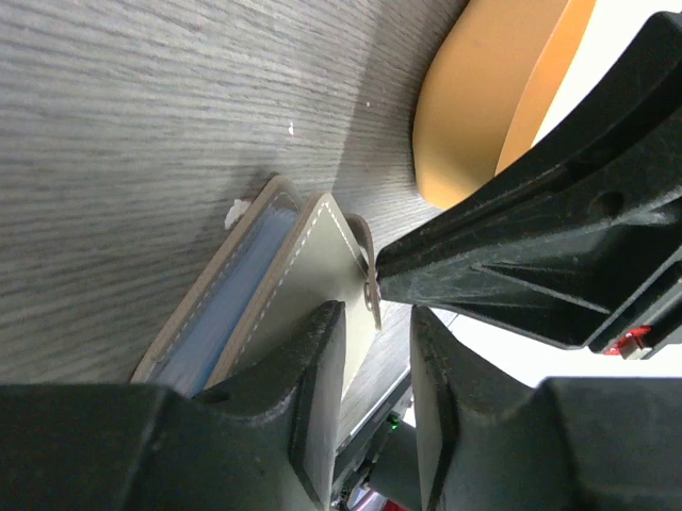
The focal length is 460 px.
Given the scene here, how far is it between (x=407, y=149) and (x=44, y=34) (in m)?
0.17

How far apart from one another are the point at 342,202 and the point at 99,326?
3.89 inches

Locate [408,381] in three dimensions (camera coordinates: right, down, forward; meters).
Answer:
(0.069, 0.127, 0.458)

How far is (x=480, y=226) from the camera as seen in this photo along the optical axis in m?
0.14

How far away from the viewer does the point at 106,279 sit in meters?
0.10

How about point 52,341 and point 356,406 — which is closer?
point 52,341

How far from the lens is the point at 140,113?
87 millimetres

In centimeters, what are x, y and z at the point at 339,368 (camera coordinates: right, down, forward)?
(0.0, 3.3, 13.3)

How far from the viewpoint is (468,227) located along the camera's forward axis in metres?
0.15

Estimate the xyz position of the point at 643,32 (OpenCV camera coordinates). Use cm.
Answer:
(8.8, -6.5, 12.5)

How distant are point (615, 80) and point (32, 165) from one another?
0.484 ft

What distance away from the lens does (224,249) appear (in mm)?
123

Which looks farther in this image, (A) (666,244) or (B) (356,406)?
(B) (356,406)

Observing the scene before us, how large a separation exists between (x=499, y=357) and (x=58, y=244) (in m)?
0.65

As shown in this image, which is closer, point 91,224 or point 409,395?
point 91,224

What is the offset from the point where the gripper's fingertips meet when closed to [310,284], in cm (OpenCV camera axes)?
(-1.9, -1.1, -2.1)

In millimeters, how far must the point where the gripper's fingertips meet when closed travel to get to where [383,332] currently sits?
168

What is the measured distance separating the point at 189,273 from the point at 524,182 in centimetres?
10.4

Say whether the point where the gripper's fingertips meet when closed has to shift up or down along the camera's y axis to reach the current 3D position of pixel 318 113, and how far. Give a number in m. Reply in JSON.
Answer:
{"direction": "up", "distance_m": 0.061}

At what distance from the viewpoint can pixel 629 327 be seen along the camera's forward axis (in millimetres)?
143

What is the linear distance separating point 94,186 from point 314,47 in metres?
0.07

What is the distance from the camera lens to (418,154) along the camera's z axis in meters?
0.20

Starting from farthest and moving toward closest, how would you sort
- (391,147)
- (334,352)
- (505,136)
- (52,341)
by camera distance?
(391,147) > (505,136) > (334,352) > (52,341)

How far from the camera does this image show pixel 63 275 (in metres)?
0.09

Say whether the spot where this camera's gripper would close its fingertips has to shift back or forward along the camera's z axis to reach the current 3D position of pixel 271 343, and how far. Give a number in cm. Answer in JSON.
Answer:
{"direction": "back", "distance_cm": 3.2}

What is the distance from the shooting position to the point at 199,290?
0.389 ft

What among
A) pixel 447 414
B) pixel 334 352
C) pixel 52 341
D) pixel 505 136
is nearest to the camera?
pixel 447 414
